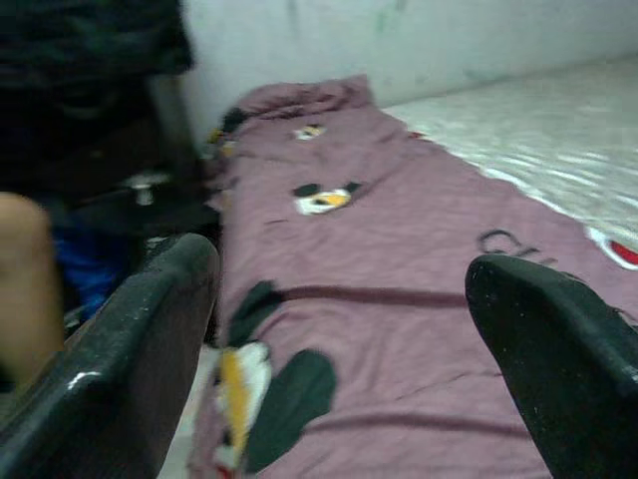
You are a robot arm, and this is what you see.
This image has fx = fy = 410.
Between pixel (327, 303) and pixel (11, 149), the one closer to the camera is pixel (327, 303).
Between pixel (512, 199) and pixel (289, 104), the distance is 91.7 cm.
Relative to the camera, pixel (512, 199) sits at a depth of 53.4 cm.
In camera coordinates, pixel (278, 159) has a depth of 92.7 cm.
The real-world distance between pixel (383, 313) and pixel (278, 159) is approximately 61.6 cm.
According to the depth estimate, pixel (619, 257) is 39.6 cm from the camera.
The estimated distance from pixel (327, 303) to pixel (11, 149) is 90.5 cm.
